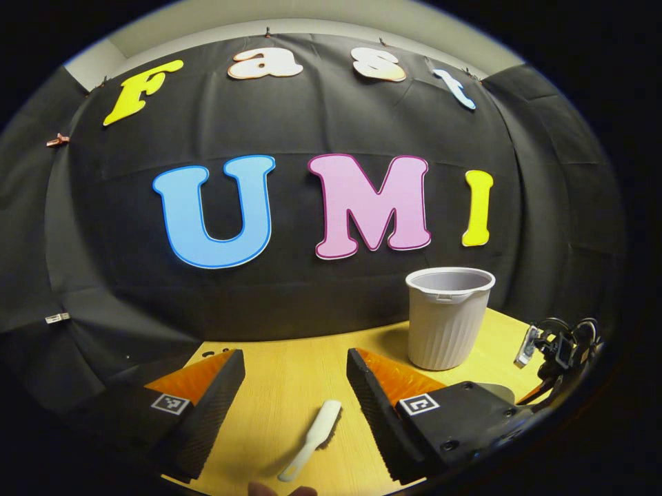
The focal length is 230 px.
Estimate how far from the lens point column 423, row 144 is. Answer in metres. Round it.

0.54 m

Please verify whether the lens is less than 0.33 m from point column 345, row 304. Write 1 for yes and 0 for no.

0

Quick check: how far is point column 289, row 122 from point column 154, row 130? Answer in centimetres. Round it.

35 cm

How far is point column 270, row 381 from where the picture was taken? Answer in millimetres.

392 mm

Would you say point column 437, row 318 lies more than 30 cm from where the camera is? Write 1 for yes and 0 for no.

1

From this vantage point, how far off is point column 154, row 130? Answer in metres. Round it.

0.35 m

